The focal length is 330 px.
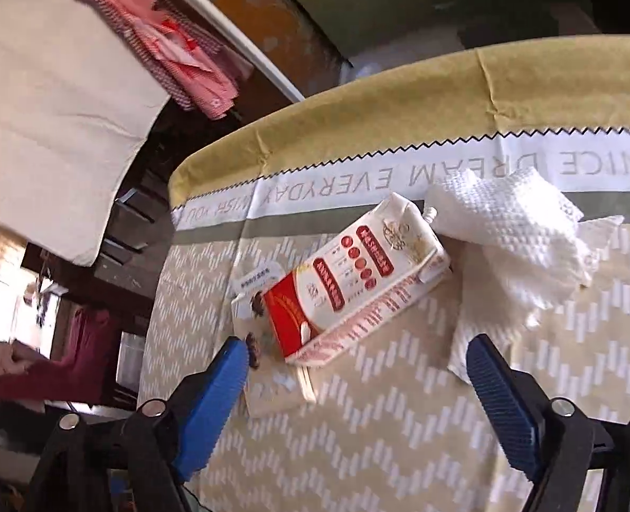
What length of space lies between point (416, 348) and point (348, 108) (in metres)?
0.22

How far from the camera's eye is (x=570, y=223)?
0.460 feet

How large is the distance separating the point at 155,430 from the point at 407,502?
16.0 cm

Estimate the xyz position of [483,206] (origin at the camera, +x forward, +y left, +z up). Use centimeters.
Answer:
(15.4, -8.8, 2.7)

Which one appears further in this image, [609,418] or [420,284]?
[420,284]

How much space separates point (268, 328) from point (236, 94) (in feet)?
3.86

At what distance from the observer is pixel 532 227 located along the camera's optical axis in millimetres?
128

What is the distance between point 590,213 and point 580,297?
5.3 cm

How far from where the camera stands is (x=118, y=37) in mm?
836

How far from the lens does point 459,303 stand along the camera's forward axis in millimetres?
177

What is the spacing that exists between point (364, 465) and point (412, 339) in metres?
0.09

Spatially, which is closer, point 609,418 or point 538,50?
point 609,418

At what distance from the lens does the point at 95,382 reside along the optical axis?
123.1cm

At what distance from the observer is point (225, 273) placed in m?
0.33

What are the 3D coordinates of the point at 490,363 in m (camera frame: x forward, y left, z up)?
(0.087, -0.054, -0.034)

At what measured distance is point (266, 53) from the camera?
1083 mm

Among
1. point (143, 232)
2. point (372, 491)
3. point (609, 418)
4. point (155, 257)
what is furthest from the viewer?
point (143, 232)

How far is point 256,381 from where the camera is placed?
229mm

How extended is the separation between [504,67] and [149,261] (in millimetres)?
2532

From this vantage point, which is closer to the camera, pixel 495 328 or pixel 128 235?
pixel 495 328

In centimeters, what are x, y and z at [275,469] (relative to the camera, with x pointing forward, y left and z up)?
(20.8, 3.4, -16.1)

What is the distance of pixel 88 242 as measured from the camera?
0.80 metres

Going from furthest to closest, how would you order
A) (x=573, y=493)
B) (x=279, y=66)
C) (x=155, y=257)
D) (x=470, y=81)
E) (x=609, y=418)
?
(x=155, y=257) → (x=279, y=66) → (x=470, y=81) → (x=609, y=418) → (x=573, y=493)
